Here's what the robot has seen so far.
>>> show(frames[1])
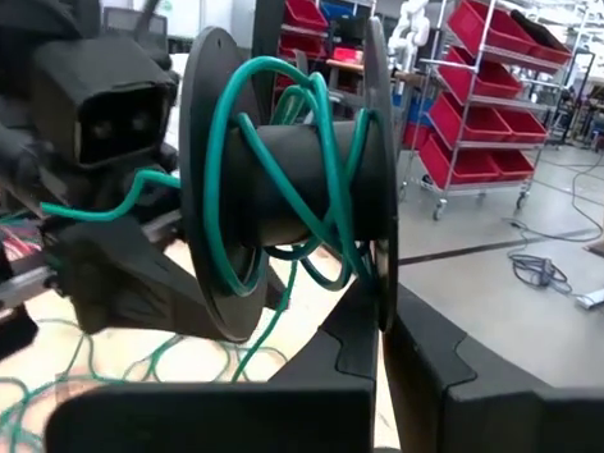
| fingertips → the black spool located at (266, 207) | 38 mm |
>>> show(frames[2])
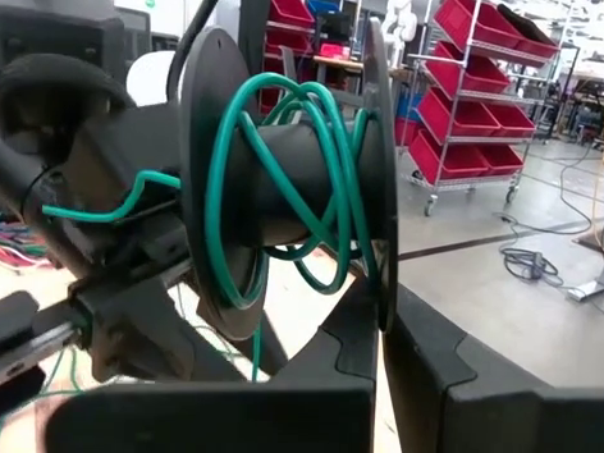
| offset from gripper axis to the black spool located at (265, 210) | left by 32 mm, up by 19 mm |
